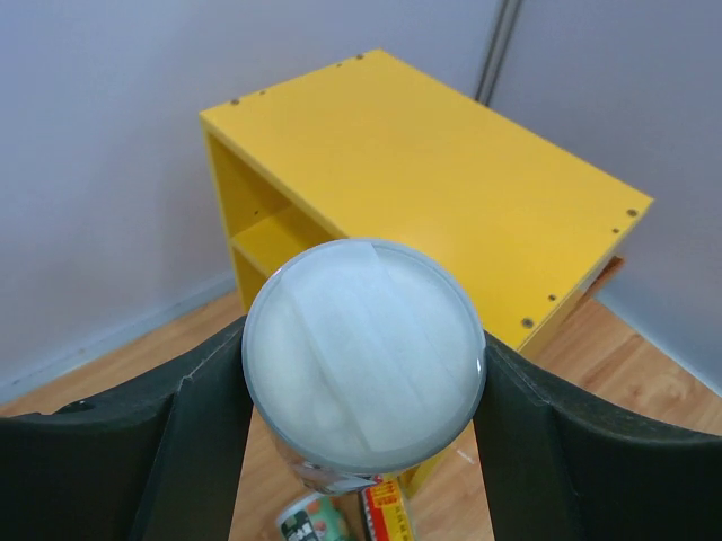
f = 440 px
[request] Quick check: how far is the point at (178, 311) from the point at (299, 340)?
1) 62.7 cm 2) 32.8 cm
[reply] 1)
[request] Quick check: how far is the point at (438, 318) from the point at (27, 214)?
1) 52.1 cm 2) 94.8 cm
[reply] 1)
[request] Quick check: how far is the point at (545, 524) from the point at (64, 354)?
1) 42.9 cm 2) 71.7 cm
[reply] 2)
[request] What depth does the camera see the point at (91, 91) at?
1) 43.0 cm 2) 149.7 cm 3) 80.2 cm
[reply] 1)
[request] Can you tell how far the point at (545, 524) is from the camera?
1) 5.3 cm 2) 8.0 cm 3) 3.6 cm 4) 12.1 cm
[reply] 2)
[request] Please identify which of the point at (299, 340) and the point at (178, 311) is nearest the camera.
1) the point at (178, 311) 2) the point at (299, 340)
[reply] 2)
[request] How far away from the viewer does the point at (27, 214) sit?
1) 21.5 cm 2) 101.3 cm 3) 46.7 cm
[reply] 3)
